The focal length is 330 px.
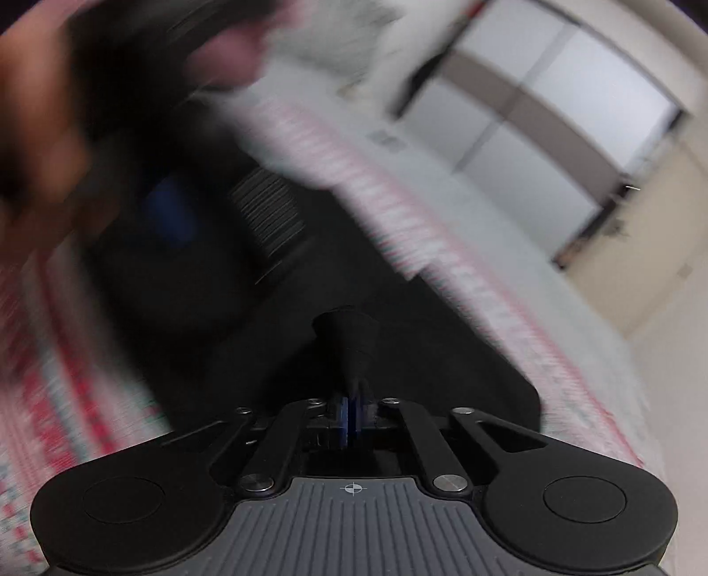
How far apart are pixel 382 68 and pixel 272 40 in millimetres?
930

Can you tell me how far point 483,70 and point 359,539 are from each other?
2.398 m

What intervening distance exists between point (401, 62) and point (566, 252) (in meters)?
1.621

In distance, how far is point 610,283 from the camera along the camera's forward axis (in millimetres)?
1739

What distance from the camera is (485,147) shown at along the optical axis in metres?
1.804

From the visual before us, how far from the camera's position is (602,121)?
134.0 centimetres

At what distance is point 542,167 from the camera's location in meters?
1.654

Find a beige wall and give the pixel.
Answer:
(664, 266)

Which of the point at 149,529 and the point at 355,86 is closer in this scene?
the point at 149,529

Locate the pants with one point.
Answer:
(350, 337)

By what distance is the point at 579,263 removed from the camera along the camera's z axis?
5.947 ft

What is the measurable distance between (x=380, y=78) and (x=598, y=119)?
1403 millimetres

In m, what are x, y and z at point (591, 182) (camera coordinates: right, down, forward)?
(1.384, -0.751, 1.515)

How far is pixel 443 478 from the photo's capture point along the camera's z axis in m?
0.057

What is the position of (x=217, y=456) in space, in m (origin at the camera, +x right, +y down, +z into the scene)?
(-0.031, 0.032, 0.062)

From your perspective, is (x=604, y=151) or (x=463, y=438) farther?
(x=604, y=151)

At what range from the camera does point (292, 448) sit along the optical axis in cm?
6.9

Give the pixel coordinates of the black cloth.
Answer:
(421, 363)

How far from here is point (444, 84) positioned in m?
1.807

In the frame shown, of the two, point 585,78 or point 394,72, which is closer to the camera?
point 585,78
